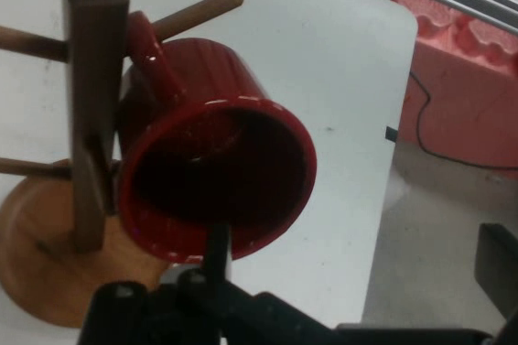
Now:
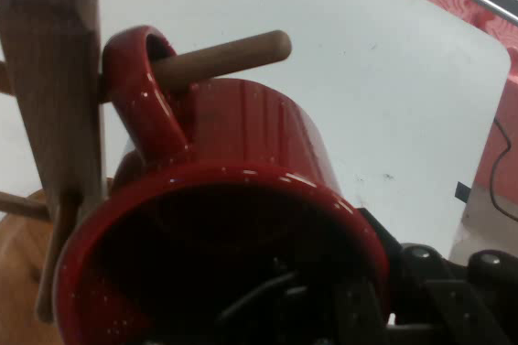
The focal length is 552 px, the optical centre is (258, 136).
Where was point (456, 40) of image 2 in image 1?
[370, 11]
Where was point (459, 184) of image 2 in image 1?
[388, 128]
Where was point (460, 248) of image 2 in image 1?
[404, 203]
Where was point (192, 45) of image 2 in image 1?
hidden
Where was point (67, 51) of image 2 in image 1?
[110, 18]
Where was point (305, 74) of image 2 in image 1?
[248, 53]
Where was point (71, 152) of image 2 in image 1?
[101, 100]
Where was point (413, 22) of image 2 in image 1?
out of view
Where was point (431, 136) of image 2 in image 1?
[360, 93]
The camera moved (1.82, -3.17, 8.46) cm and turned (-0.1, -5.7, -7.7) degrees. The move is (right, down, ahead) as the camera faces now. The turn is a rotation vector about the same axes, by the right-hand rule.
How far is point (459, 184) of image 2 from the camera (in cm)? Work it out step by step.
In image 1: (388, 128)
Lens distortion: small
Without the rotation = (388, 128) rotated by (0.1, 5.7, 7.7) degrees = (447, 149)
Disparity in y = 149 - 184 = -35 px
Pixels from centre = 149 - 136 = 13 px
Depth = (focal length * move down - pixels from centre * move ahead) / disparity = (552 * (-3.17) - 13 * 8.46) / (-35) = (-1749.84 - 109.98) / (-35) = -1859.82 / (-35) = 53.1 cm
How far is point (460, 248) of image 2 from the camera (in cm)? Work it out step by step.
In image 1: (404, 203)
Lens distortion: small
Without the rotation = (404, 203) rotated by (0.1, 5.7, 7.7) degrees = (454, 227)
Disparity in y = 227 - 248 = -21 px
Pixels from centre = 227 - 136 = 91 px
Depth = (focal length * move down - pixels from centre * move ahead) / disparity = (552 * (-3.17) - 91 * 8.46) / (-21) = (-1749.84 - 769.86) / (-21) = -2519.7 / (-21) = 120.0 cm
